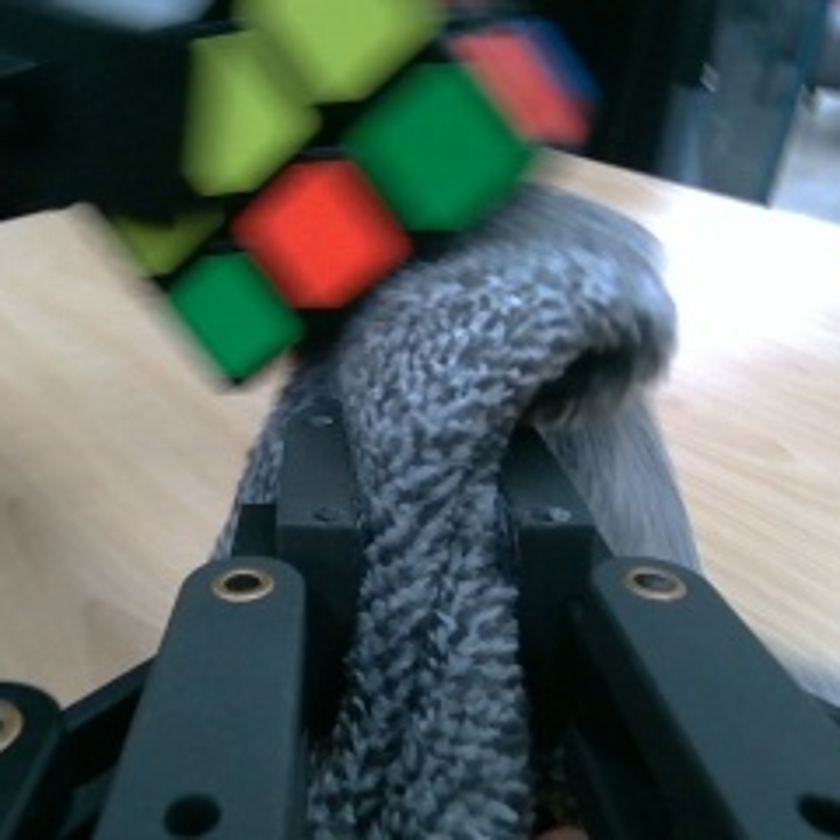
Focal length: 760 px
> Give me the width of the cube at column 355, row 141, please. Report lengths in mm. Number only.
16
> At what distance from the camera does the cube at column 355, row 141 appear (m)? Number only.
0.090
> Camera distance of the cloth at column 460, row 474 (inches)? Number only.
3.1
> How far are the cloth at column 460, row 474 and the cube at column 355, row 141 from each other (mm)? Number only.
41
